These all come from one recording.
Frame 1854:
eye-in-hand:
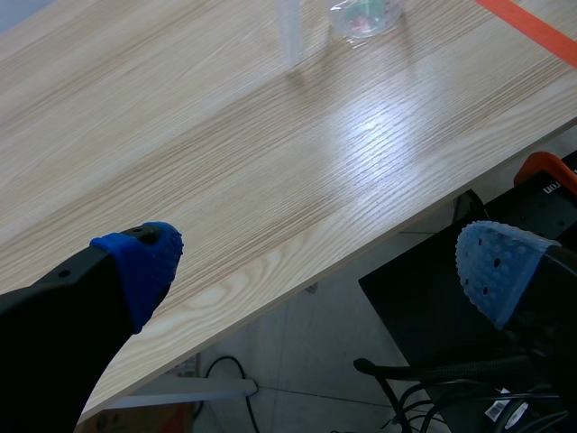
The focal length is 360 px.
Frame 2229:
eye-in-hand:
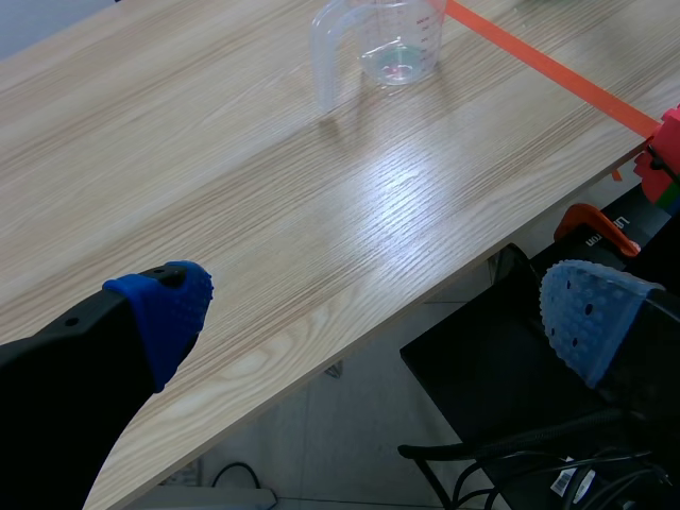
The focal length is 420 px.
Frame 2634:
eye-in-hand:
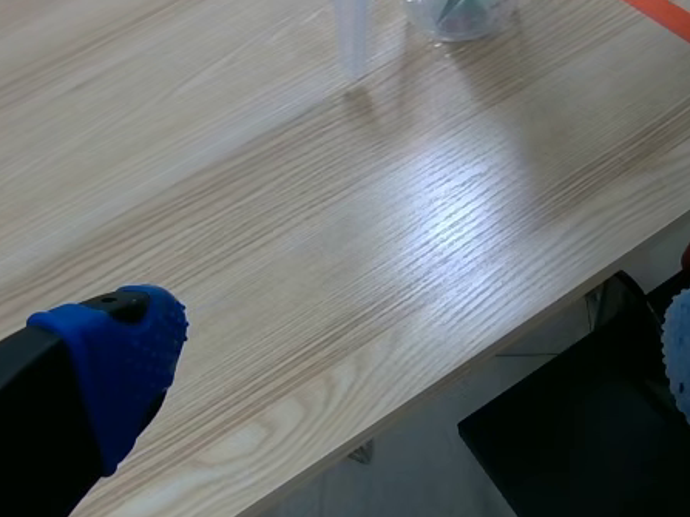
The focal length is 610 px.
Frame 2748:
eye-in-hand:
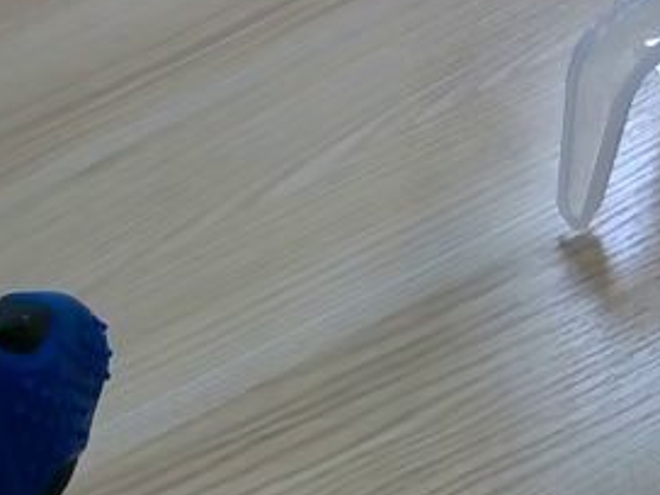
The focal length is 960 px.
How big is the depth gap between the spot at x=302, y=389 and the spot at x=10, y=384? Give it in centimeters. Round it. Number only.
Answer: 25
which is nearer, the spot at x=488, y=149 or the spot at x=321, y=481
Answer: spot at x=321, y=481
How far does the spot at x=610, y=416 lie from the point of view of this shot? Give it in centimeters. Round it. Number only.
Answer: 31
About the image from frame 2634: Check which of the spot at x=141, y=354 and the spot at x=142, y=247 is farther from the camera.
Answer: spot at x=142, y=247
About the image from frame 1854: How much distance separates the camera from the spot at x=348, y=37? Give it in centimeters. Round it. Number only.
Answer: 35
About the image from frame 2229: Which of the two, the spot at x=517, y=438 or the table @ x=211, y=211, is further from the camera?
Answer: spot at x=517, y=438
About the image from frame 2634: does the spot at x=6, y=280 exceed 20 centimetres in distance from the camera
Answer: yes
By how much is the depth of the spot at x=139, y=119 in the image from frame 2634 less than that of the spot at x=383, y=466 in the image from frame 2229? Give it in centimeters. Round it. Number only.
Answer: 47
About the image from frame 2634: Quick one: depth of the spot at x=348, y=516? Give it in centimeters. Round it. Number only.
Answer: 94
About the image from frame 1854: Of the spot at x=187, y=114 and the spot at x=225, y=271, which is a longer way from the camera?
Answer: spot at x=187, y=114
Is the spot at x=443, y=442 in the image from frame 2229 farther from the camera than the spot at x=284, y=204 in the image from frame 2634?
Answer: yes
